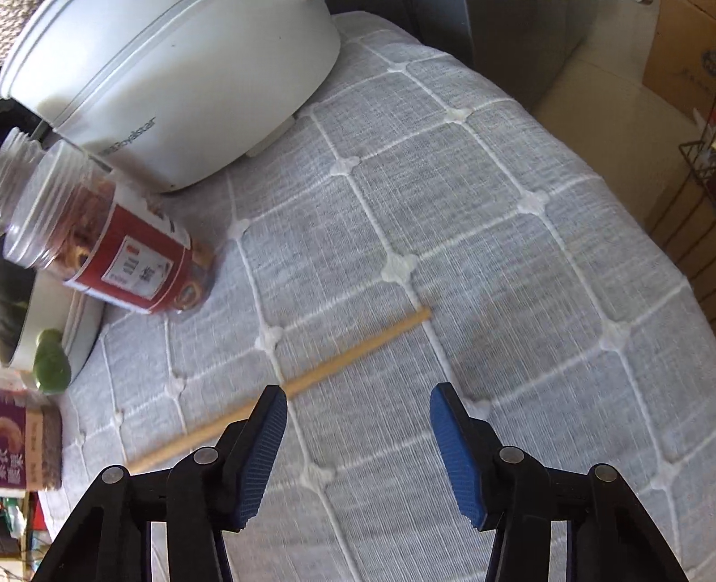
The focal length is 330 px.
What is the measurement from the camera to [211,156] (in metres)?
0.183

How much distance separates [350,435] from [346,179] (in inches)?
5.11

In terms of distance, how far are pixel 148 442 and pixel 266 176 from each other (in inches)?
7.37

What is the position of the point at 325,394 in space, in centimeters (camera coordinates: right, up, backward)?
(-1.6, -4.1, -14.6)

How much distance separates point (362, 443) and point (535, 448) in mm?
73

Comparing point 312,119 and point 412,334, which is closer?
point 412,334

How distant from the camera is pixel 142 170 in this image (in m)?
0.168

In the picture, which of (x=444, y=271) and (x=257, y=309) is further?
(x=257, y=309)

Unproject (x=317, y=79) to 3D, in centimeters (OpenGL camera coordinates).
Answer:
(-2.9, 15.0, -18.8)

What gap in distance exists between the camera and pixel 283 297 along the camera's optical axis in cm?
16.6

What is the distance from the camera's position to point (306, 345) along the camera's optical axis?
6.10 inches

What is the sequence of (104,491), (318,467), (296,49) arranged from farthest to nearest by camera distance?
(296,49), (318,467), (104,491)

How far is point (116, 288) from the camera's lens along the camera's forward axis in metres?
0.131

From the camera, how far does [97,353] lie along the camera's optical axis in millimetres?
204

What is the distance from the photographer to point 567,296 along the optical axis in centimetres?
12.3

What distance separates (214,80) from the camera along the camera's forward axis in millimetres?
140

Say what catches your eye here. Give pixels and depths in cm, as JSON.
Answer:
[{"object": "red-labelled jar", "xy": [125, 251], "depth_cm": 12.6}, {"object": "single wooden chopstick", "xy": [340, 363], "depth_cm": 14.7}, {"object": "white rice cooker", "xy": [179, 81], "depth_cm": 12.8}, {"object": "grey quilted tablecloth", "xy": [492, 269], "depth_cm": 13.7}]

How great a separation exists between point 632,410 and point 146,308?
0.794 ft
